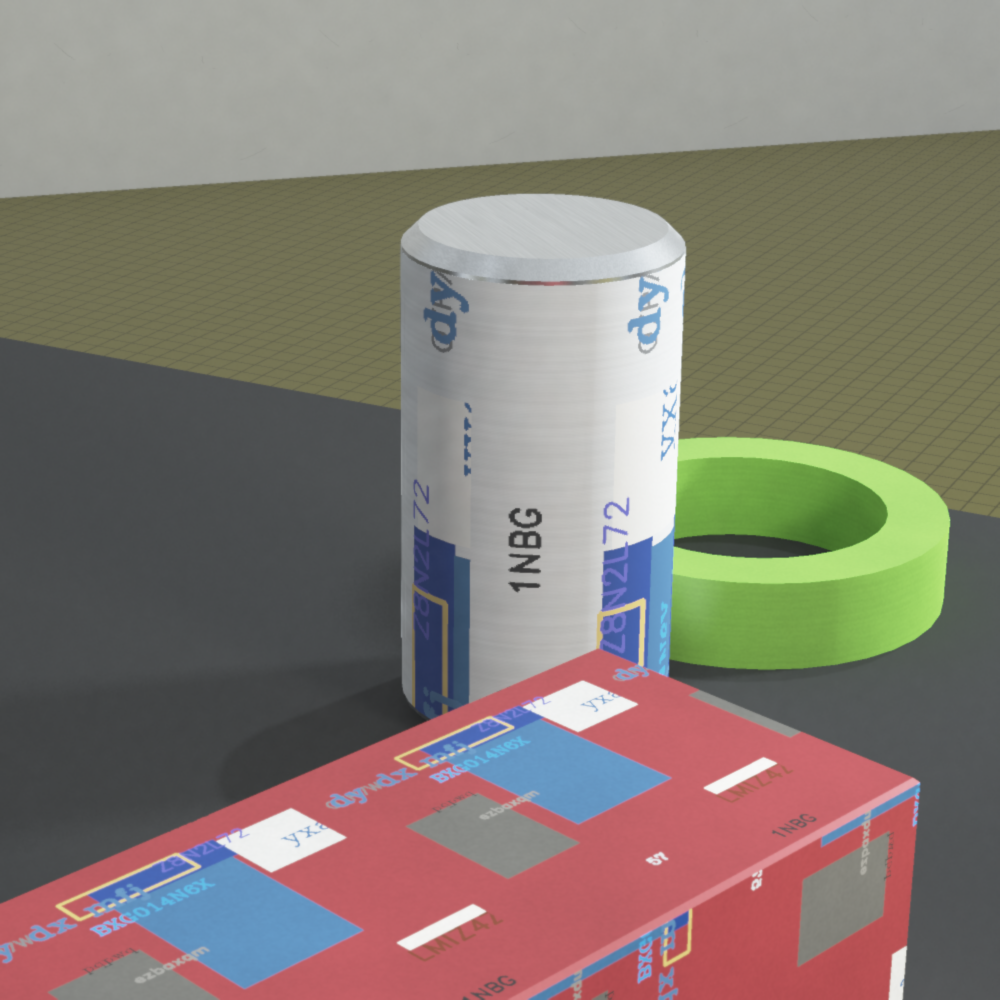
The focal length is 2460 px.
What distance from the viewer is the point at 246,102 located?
3.668 m

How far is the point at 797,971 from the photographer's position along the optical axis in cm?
36.0

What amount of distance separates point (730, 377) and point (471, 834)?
99.72 inches

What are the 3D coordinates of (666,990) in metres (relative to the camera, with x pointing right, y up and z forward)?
(0.023, -0.067, 0.337)

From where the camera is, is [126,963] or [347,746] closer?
[126,963]

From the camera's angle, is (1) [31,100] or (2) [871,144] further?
(2) [871,144]

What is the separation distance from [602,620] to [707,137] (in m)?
3.424

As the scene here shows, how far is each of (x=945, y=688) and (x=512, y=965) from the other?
1.059 feet

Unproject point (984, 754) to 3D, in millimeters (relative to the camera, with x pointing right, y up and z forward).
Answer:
(116, -61, 590)

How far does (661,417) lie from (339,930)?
0.848ft

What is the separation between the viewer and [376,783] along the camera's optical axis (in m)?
0.367

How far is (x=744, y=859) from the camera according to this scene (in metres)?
0.347

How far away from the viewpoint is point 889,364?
9.568ft

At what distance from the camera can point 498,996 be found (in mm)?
314

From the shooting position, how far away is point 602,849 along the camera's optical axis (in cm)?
35.0

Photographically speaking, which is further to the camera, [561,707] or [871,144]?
[871,144]

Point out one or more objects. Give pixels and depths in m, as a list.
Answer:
- can (536, 440): 0.555 m

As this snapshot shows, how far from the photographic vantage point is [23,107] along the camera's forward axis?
3.564 metres
